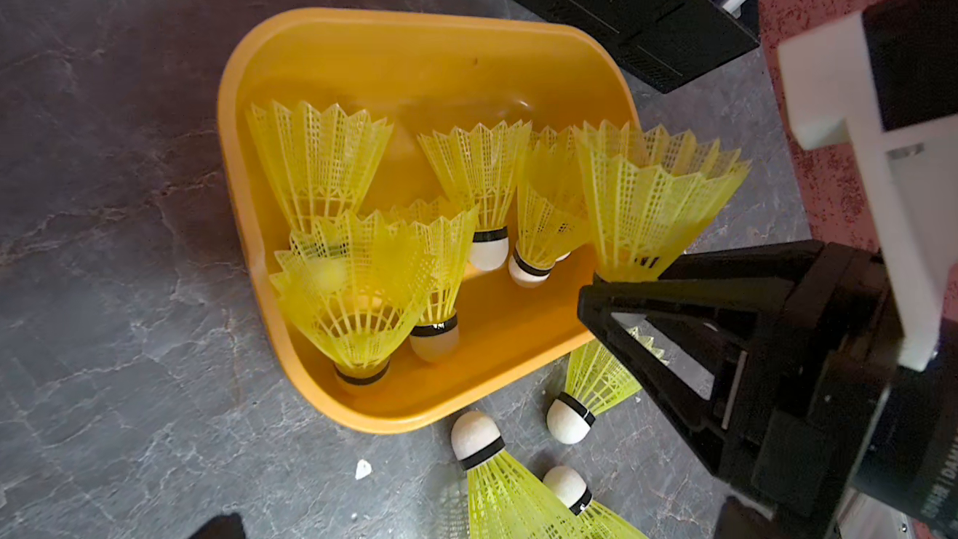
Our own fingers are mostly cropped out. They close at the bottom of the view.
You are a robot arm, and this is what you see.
[request] Starting from the current fingertip position, how should the arm move in the gripper frame to reach the neon yellow-green shuttlecock at 660,180?
[reply] 62 millimeters right, 33 millimeters up, 101 millimeters forward
[request] Euclidean distance, fingertips → the orange-yellow plastic storage box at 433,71?
[reply] roughly 232 millimeters
